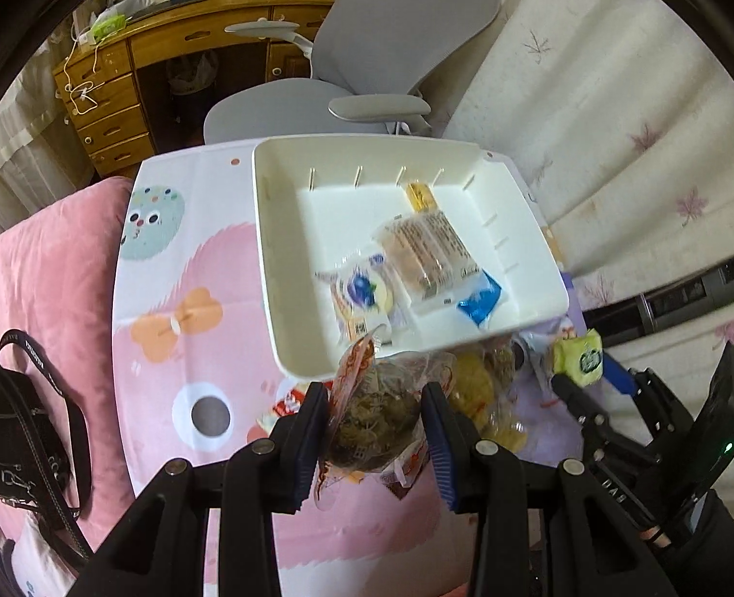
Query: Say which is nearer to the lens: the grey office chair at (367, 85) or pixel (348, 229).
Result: pixel (348, 229)
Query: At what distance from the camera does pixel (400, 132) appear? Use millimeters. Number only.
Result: 662
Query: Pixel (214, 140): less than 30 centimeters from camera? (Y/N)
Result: N
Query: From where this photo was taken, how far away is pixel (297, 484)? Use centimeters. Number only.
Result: 6.6
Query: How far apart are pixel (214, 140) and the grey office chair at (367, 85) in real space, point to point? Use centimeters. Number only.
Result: 41.2
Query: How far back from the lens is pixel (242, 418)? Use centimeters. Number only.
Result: 25.2
